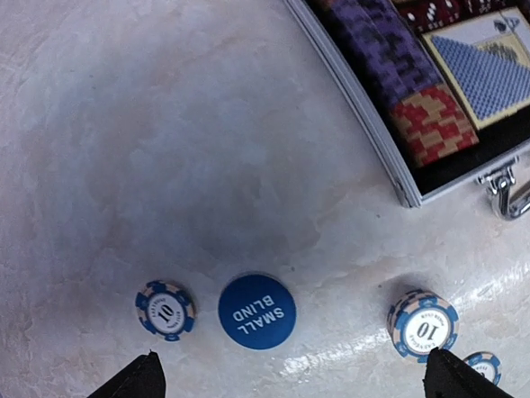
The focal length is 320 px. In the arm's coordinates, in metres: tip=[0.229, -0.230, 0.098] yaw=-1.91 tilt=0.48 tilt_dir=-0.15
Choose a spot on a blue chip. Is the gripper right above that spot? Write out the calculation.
Blue chip: at (165, 306)
Spot straight below the gripper: (306, 301)
Gap right in the image ≈ -0.092 m
Gap up in the image ≈ -0.005 m
Image right, in the arm's axes = (cos(yaw), sin(yaw)) = (cos(-1.91), sin(-1.91)) = (-0.333, -0.943)
Image up, in the arm's axes = (-sin(yaw), cos(yaw)) = (0.943, -0.333)
Move = gap right * image right + gap up * image up = -0.092 * (-0.333, -0.943) + (-0.005) * (0.943, -0.333) = (0.026, 0.088) m
New position = tip + move = (0.229, -0.230) + (0.026, 0.088) = (0.255, -0.142) m
Length of the move = sqrt(0.026^2 + 0.088^2) = 0.092 m
Lined up (within 0.02 m)? 0.092 >= 0.02, so no
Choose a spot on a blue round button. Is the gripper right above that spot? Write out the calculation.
Blue round button: at (256, 306)
Spot straight below the gripper: (306, 301)
Gap right in the image ≈ -0.030 m
Gap up in the image ≈ -0.002 m
Image right, in the arm's axes = (cos(yaw), sin(yaw)) = (cos(-1.91), sin(-1.91)) = (-0.333, -0.943)
Image up, in the arm's axes = (-sin(yaw), cos(yaw)) = (0.943, -0.333)
Move = gap right * image right + gap up * image up = -0.030 * (-0.333, -0.943) + (-0.002) * (0.943, -0.333) = (0.008, 0.029) m
New position = tip + move = (0.229, -0.230) + (0.008, 0.029) = (0.237, -0.201) m
Length of the move = sqrt(0.008^2 + 0.029^2) = 0.030 m
Lined up (within 0.02 m)? 0.030 >= 0.02, so no
